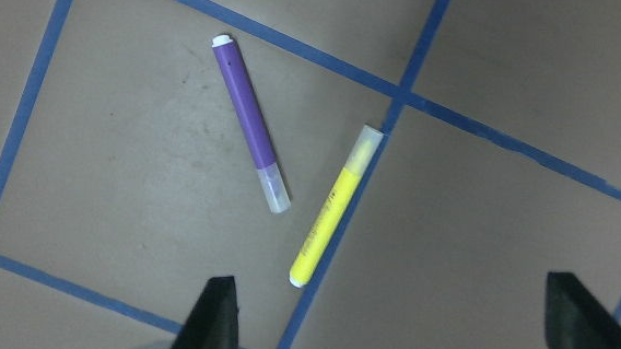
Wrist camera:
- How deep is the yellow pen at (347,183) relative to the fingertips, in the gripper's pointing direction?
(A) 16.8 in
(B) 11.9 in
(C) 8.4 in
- C
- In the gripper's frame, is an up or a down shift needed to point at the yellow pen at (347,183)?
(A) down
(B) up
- A
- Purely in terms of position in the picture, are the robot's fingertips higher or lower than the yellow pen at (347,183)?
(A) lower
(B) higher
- A
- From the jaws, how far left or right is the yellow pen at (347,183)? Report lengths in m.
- Left by 0.015 m.
